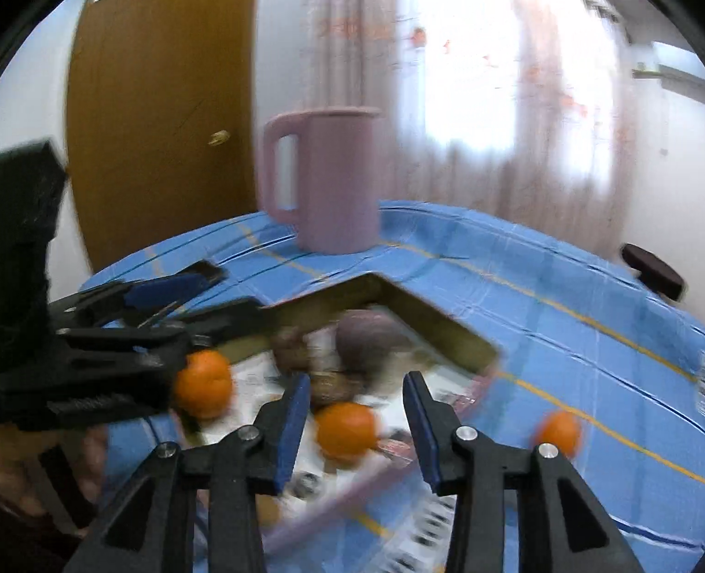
Distance of pixel (261, 297) from the lens in cm? 30.6
I'm trying to tell which is farther from the camera, pixel (202, 320) or pixel (264, 173). pixel (264, 173)
For this image, is the camera closer to pixel (149, 239) or not, when compared with pixel (542, 163)? yes
